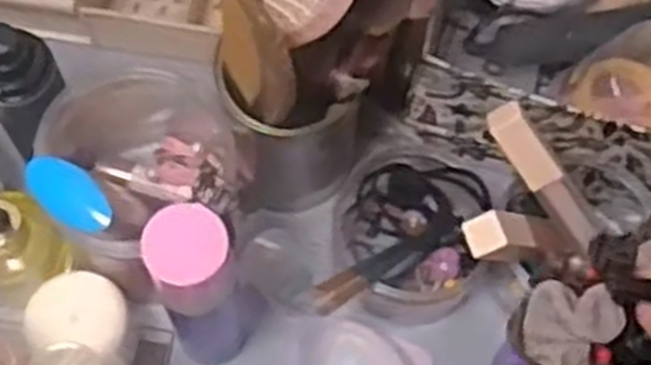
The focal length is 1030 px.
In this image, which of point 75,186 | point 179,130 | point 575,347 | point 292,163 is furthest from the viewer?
point 179,130

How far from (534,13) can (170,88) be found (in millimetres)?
200

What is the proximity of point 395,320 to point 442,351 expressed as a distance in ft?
0.10

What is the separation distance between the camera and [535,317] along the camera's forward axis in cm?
39.0

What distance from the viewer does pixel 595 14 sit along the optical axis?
0.58 metres

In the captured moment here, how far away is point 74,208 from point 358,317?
0.590 feet

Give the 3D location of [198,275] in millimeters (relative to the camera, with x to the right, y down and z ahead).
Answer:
(-52, 38, 423)

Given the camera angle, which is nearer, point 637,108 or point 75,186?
point 75,186

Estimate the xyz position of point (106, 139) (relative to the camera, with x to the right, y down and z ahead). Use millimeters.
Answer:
(-123, -24, 575)

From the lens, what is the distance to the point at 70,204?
45.5cm

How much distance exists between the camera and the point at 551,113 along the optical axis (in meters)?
0.51

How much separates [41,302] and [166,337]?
73 mm

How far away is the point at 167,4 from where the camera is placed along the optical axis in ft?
2.11

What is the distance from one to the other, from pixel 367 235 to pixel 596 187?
13.0 cm

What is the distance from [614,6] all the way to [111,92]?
0.920ft

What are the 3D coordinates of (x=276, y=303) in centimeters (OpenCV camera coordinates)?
(-2.7, 6.7, 56.7)

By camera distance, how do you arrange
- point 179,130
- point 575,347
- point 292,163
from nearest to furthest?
point 575,347 → point 292,163 → point 179,130

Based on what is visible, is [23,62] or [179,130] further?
[179,130]

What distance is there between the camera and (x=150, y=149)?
1.913ft

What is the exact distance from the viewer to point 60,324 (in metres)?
0.51

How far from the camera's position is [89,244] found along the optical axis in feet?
1.70

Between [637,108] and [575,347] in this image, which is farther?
[637,108]

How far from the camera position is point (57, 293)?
20.30 inches
